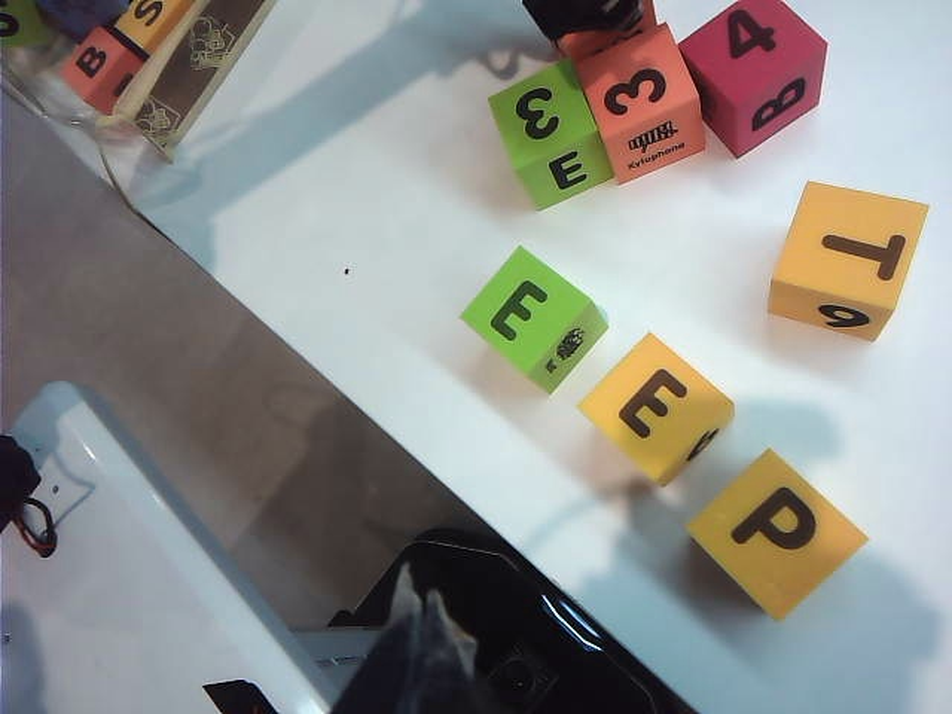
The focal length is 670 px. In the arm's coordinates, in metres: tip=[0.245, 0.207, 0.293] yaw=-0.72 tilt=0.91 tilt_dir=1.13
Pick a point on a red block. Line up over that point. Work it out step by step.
Red block: pixel (754, 60)
Spot straight below the gripper: (654, 589)
Gap right in the image ≈ 0.070 m
Gap up in the image ≈ 0.246 m
Image right, in the arm's axes = (cos(yaw), sin(yaw)) = (cos(-0.72), sin(-0.72)) = (0.752, -0.659)
Image up, in the arm's axes = (-sin(yaw), cos(yaw)) = (0.659, 0.752)
Move = gap right * image right + gap up * image up = 0.070 * (0.752, -0.659) + 0.246 * (0.659, 0.752) = (0.215, 0.139) m
Goal = tip + move = (0.245, 0.207) + (0.215, 0.139) = (0.460, 0.346) m
Length of the move = sqrt(0.215^2 + 0.139^2) = 0.256 m
Already lined up (within 0.02 m)? 0.256 >= 0.02, so no
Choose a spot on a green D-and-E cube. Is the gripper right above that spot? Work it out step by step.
Green D-and-E cube: pixel (530, 313)
Spot straight below the gripper: (654, 589)
Gap right in the image ≈ -0.046 m
Gap up in the image ≈ 0.131 m
Image right, in the arm's axes = (cos(yaw), sin(yaw)) = (cos(-0.72), sin(-0.72)) = (0.752, -0.659)
Image up, in the arm's axes = (-sin(yaw), cos(yaw)) = (0.659, 0.752)
Move = gap right * image right + gap up * image up = -0.046 * (0.752, -0.659) + 0.131 * (0.659, 0.752) = (0.052, 0.129) m
Goal = tip + move = (0.245, 0.207) + (0.052, 0.129) = (0.297, 0.336) m
Length of the move = sqrt(0.052^2 + 0.129^2) = 0.139 m
Lined up (within 0.02 m)? 0.139 >= 0.02, so no
